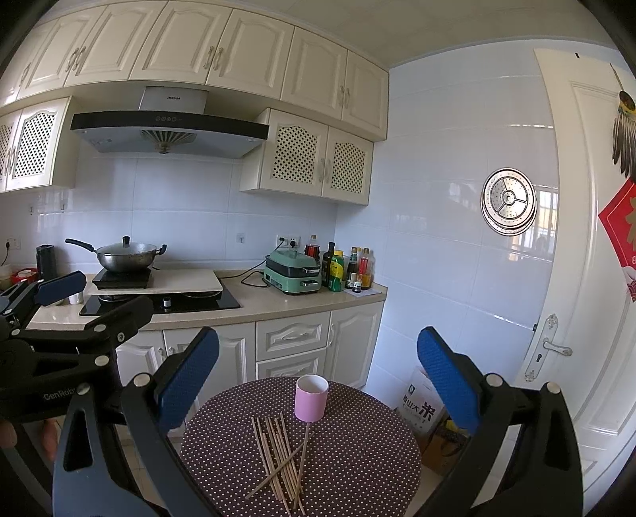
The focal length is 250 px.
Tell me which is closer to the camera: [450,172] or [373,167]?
[450,172]

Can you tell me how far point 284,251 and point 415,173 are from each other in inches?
34.90

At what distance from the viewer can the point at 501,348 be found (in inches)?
32.58

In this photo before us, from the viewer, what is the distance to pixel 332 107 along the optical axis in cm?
113.3

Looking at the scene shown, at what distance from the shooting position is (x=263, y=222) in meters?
1.521

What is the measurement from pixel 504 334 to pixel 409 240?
72.6 cm

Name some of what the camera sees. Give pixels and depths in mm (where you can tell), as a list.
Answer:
- pink cup [311,397]: 514 mm
- rice bag [421,405]: 983 mm
- dark polka-dot cloth [357,449]: 442 mm
- white door [576,318]

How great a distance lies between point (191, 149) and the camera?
1103 mm

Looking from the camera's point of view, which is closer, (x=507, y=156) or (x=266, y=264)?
(x=507, y=156)

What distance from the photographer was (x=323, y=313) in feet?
3.931

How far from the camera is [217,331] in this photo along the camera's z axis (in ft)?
2.963

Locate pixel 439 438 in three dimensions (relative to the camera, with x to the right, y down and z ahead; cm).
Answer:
(59.7, 87.3, 84.8)

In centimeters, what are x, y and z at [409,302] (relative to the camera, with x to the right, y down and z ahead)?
(51.7, 24.0, 129.1)

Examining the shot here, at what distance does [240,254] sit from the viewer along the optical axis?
58.08 inches

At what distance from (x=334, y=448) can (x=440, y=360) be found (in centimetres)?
52.5

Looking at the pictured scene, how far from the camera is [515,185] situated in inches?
30.51

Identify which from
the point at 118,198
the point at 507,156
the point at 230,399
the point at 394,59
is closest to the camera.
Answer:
the point at 230,399

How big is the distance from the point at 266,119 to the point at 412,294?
47.93 inches
